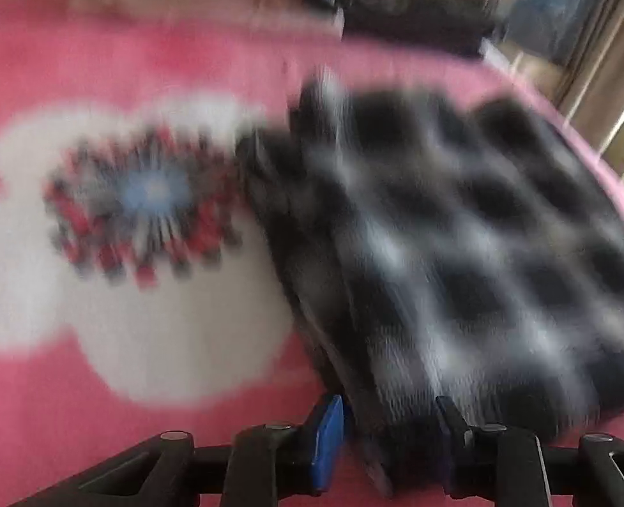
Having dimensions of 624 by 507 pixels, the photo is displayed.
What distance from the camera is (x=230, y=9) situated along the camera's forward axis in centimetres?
43.9

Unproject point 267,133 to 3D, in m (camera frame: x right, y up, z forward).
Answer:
(-0.027, 0.070, 0.272)

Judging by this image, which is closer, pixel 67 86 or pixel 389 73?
pixel 67 86

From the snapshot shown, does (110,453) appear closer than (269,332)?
Yes

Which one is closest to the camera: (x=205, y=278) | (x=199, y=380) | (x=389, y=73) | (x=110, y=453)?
(x=110, y=453)

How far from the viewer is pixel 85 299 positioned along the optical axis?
191mm

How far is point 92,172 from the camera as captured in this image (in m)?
0.249

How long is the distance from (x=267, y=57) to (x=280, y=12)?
0.081 meters

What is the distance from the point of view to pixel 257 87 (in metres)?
0.366

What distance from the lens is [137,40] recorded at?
0.389m

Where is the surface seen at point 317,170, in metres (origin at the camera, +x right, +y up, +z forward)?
(0.002, 0.043, 0.246)

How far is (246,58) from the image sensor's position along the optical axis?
40.6cm

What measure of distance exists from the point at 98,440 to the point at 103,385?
0.023m

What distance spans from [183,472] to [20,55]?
401 millimetres

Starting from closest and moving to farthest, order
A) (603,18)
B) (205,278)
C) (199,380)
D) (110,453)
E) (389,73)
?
(110,453) → (199,380) → (205,278) → (389,73) → (603,18)

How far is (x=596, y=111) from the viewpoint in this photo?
4.195 ft

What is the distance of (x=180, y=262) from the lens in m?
0.219

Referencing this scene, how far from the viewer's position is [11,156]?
9.52 inches

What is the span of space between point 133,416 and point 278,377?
6.0 cm

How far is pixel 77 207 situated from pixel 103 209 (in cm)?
1.5

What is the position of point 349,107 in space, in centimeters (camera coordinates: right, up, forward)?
(2.1, 8.9, 28.2)

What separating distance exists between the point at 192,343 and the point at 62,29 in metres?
0.373

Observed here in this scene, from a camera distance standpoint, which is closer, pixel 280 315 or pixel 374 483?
pixel 374 483
